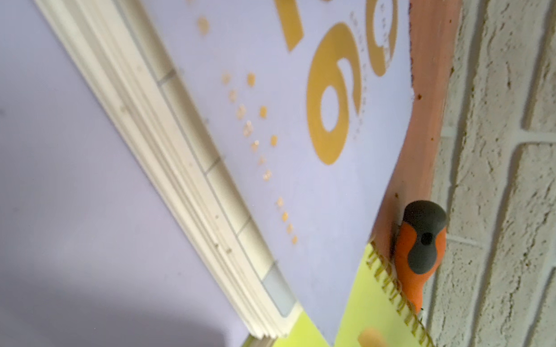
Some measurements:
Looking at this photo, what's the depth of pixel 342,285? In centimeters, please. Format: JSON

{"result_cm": 12.5}

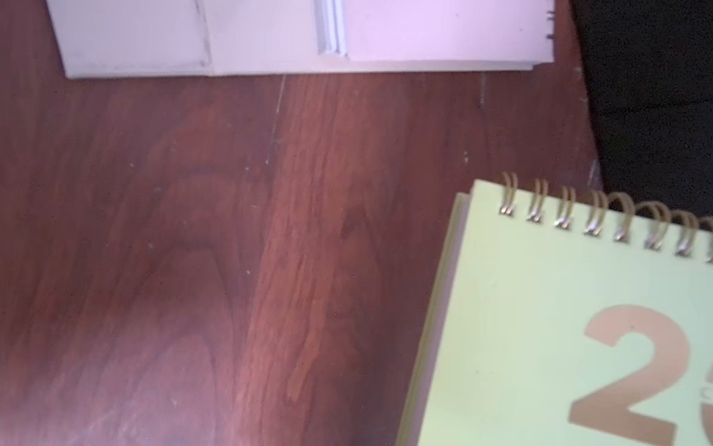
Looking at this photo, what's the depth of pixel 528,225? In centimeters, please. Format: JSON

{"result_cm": 12.2}

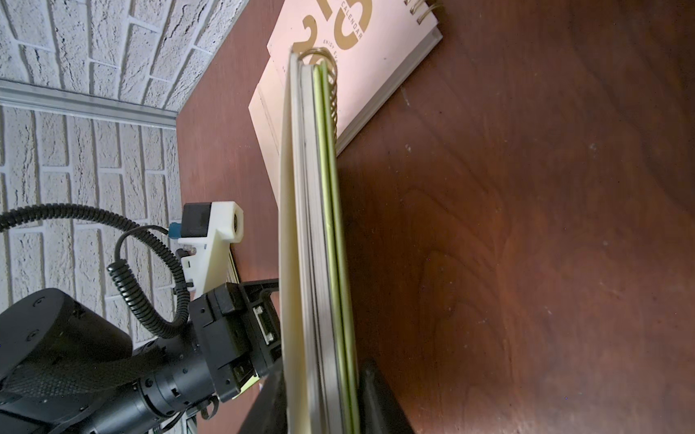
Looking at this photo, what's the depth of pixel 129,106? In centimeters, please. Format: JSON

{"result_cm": 61.4}

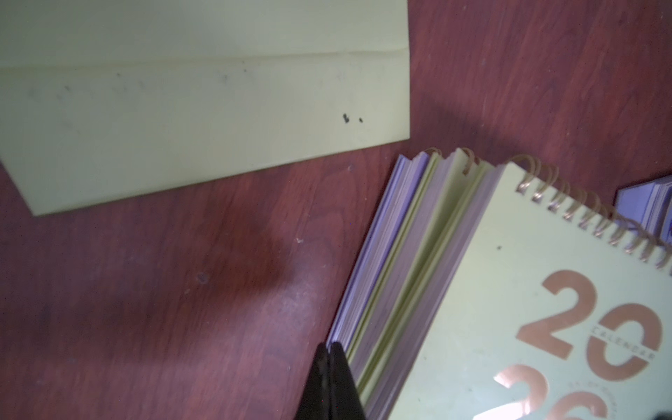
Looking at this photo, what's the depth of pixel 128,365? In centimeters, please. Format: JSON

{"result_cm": 9.7}

